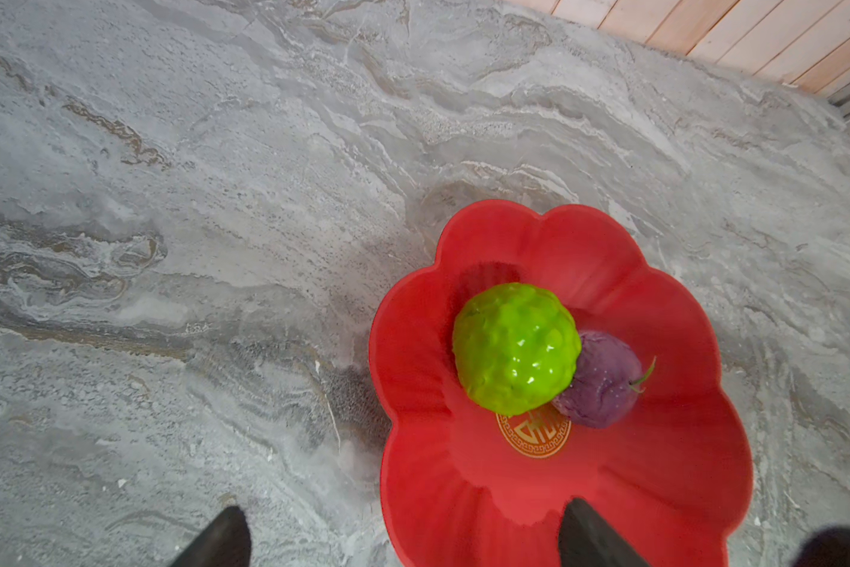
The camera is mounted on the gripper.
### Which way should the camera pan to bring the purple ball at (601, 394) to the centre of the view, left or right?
Right

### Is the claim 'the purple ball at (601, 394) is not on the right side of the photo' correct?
No

